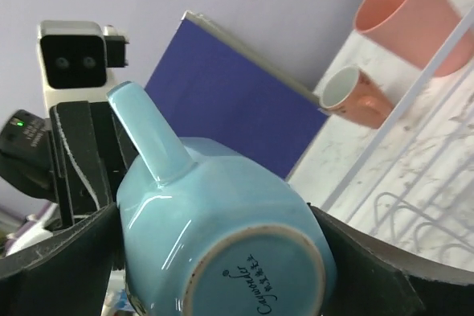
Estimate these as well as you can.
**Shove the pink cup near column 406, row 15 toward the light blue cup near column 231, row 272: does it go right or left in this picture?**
left

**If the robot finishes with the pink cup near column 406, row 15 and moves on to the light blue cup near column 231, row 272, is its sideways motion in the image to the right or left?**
left

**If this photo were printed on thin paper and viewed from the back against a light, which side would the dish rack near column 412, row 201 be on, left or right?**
left

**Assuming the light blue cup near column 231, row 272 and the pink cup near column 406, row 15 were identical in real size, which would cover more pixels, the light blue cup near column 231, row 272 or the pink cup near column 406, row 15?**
the light blue cup

